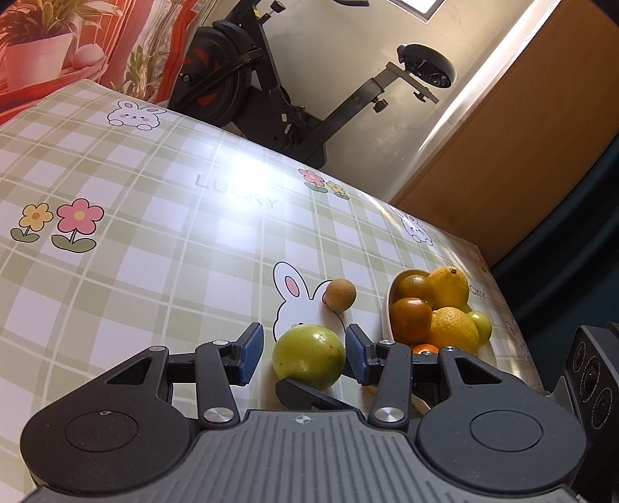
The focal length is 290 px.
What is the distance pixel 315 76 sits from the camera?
106.5 centimetres

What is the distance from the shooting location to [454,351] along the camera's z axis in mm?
88

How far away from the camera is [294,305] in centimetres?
22.6

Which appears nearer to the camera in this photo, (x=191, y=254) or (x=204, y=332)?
(x=204, y=332)

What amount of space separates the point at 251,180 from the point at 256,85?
0.845 metres

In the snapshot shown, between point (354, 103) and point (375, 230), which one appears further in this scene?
point (354, 103)

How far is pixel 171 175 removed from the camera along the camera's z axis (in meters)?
0.246

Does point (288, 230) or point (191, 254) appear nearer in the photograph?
point (191, 254)

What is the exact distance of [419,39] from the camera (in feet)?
2.646

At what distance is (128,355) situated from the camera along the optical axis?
13.7cm

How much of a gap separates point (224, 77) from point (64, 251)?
967 millimetres

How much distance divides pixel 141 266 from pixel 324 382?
14.0cm

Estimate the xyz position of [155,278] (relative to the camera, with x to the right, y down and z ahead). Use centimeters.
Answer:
(-9.9, 1.2, 17.7)

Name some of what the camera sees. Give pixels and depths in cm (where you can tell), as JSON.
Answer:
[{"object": "green round fruit", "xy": [308, 358], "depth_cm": 14.5}, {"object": "small brown fruit", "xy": [339, 295], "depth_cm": 23.2}, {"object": "exercise bike", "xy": [247, 77], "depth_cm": 86.5}, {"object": "white bowl", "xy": [387, 309], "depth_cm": 23.6}, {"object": "small green fruit", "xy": [480, 327]}]

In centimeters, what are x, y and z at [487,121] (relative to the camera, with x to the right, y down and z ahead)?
(38.5, -29.3, 46.4)

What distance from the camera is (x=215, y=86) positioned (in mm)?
897

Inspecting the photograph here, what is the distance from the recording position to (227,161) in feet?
1.003

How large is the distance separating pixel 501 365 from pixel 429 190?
0.412 meters
